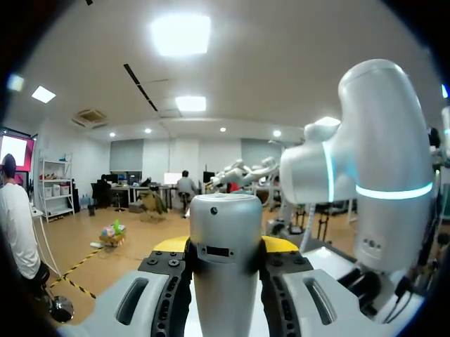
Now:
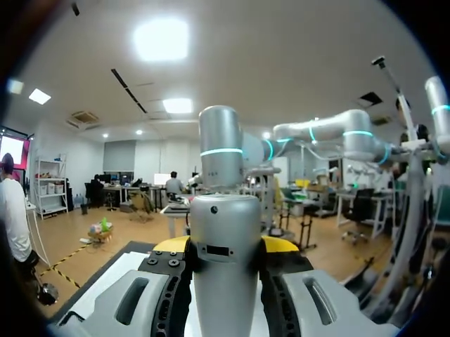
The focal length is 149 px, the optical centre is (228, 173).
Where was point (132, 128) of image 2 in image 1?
[141, 127]
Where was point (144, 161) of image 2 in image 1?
[152, 160]
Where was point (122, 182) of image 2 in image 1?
[130, 181]
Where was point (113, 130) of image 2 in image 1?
[121, 129]
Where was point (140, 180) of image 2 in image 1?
[149, 179]
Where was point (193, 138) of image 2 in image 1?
[204, 137]
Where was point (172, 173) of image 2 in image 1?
[184, 172]
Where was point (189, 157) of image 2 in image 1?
[199, 156]
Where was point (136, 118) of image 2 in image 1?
[145, 116]
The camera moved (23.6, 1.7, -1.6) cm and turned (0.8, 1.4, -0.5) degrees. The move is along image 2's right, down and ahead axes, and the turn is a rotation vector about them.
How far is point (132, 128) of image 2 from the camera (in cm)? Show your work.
Match in image 1: (141, 127)
Lens distortion: too large to triangulate
Depth by eye ≈ 369.6 cm
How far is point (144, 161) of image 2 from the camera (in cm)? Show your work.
Match in image 1: (152, 160)
Lens distortion: too large to triangulate
Depth by eye ≈ 449.3 cm
